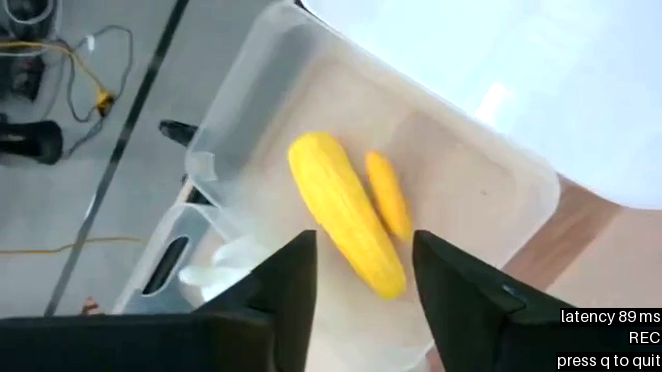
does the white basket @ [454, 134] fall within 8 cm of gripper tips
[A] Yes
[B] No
[B]
